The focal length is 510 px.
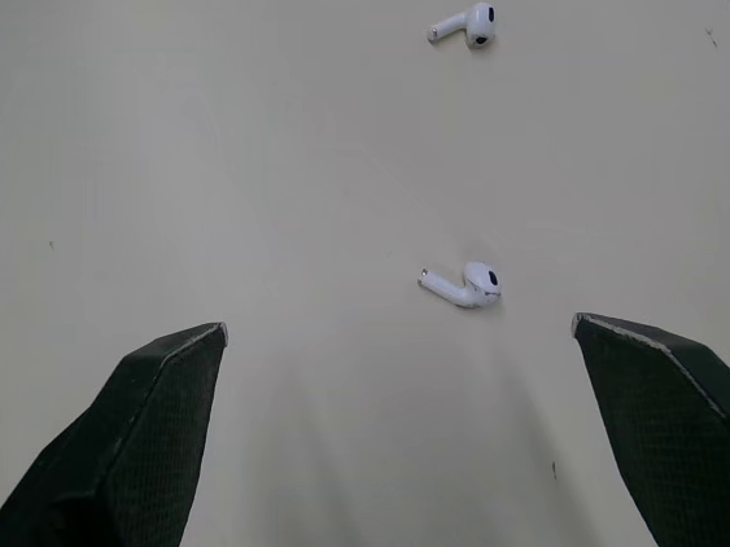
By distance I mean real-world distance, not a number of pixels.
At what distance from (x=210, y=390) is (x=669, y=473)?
0.250 feet

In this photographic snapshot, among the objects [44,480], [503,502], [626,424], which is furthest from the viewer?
[503,502]

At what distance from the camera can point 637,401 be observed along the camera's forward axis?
0.262ft

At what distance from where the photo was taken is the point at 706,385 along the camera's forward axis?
67 millimetres

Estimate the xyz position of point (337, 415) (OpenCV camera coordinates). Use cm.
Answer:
(-0.9, 4.8, 16.9)

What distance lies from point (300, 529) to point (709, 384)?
130mm

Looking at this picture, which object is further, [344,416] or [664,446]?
[344,416]

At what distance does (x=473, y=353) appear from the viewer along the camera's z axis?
0.591 ft

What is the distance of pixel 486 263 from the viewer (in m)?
0.19

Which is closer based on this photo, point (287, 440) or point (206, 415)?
point (206, 415)

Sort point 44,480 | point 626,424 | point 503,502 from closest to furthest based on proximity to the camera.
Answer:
1. point 44,480
2. point 626,424
3. point 503,502

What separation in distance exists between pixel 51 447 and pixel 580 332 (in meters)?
0.09

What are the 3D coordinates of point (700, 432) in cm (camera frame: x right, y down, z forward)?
(4.4, 2.1, 6.5)

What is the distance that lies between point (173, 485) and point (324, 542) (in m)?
0.10

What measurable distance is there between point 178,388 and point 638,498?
75 millimetres

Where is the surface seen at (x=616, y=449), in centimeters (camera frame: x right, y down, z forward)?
(4.4, 3.1, 8.7)

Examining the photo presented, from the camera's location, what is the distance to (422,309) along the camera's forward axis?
0.18 m

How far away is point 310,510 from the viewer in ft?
0.52

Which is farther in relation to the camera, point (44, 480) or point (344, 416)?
point (344, 416)

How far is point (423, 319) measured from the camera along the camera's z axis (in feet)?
0.60

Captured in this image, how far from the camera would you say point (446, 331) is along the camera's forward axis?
182 millimetres

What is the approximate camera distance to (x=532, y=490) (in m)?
0.16

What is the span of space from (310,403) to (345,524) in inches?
1.56
